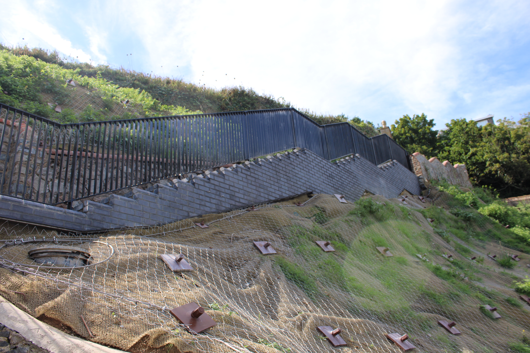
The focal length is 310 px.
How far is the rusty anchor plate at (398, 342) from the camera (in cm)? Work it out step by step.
Opposite edges: (390, 333), (412, 348)
Real span ≈ 26.7 cm
Span in pixels = √((412 − 390)² + (348 − 333)²) = 27 px
Distance from the camera = focal length × real span / span in pixels = 310 × 26.7 / 27 = 306.6 cm
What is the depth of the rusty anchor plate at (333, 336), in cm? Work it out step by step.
Opposite edges: (316, 327), (346, 344)
Real span ≈ 31.7 cm
Span in pixels = √((346 − 316)² + (344 − 327)²) = 34 px
Distance from the camera = focal length × real span / span in pixels = 310 × 31.7 / 34 = 289.0 cm
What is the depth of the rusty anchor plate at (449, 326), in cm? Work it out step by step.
Opposite edges: (441, 320), (458, 334)
Real span ≈ 28.4 cm
Span in pixels = √((458 − 441)² + (334 − 320)²) = 22 px
Distance from the camera = focal length × real span / span in pixels = 310 × 28.4 / 22 = 400.2 cm
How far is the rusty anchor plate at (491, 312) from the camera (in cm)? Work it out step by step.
Opposite edges: (482, 305), (501, 317)
Real span ≈ 34.4 cm
Span in pixels = √((501 − 482)² + (317 − 305)²) = 22 px
Distance from the camera = focal length × real span / span in pixels = 310 × 34.4 / 22 = 484.7 cm
